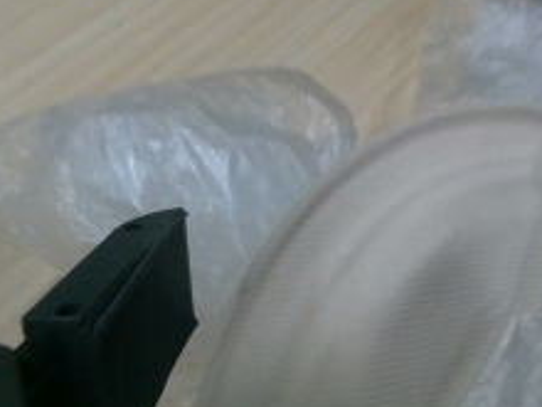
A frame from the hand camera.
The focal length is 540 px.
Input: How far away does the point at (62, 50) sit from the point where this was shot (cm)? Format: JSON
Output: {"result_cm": 24}
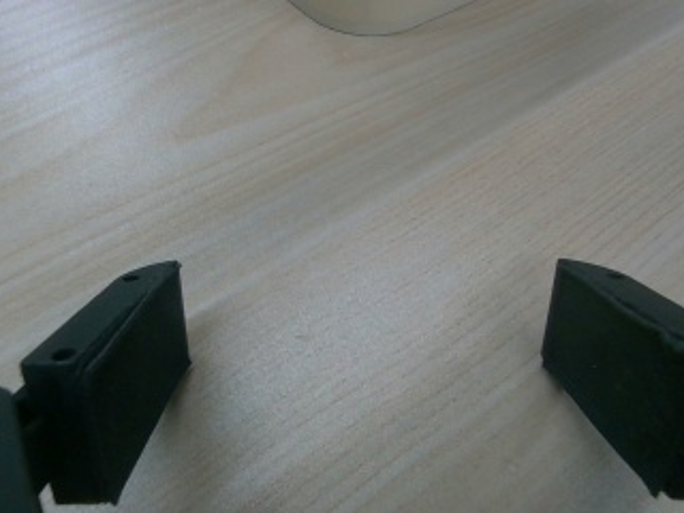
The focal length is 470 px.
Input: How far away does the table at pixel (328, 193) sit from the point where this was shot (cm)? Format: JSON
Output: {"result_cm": 13}
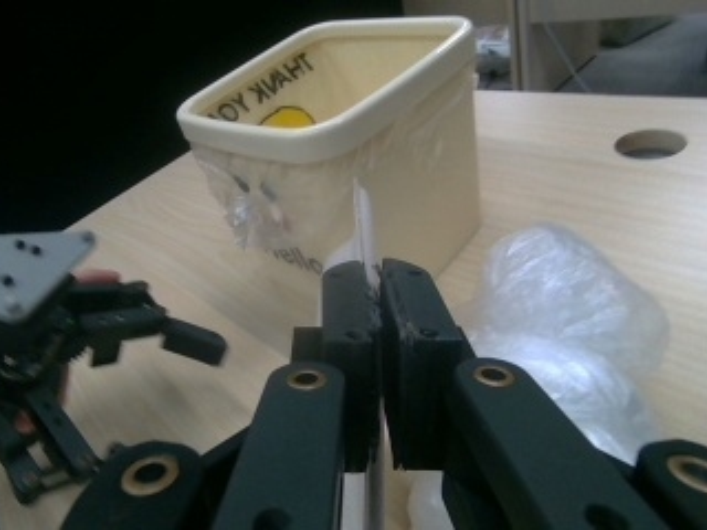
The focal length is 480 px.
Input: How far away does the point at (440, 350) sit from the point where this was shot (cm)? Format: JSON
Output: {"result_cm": 8}
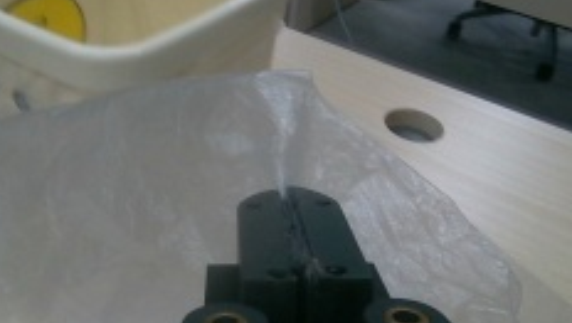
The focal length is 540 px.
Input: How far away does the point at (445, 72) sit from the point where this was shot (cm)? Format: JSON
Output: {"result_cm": 193}
